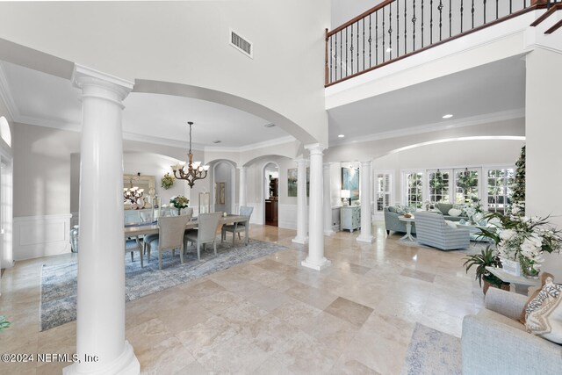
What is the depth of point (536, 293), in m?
1.458
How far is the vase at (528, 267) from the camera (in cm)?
199.1
